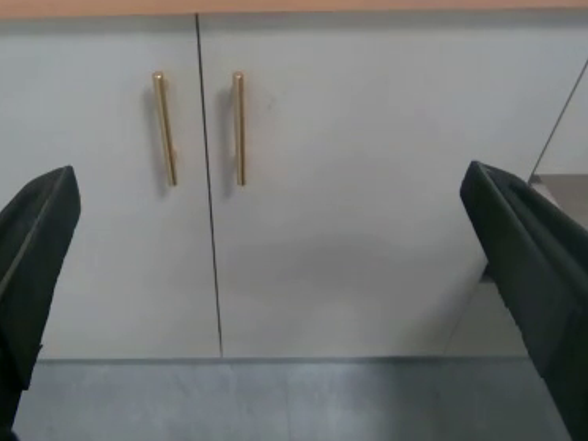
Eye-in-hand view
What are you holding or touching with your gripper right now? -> My gripper is open and isn't holding or touching anything.
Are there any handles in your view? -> Yes, there are.
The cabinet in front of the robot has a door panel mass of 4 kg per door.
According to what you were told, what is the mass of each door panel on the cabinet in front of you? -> Each door panel has a mass of 4 kg.
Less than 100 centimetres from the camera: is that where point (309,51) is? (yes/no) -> Yes.
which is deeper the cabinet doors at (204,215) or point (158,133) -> The cabinet doors at (204,215).
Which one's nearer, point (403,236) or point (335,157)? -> Point (335,157).
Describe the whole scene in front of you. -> I'm facing white cabinet doors with slim gold-coloured bar handles, beneath a light wood-coloured edge. A grey floor runs along the bottom of the view. My two dark gripper fingers are at the left and right sides, and part of an open space shows at the far right.
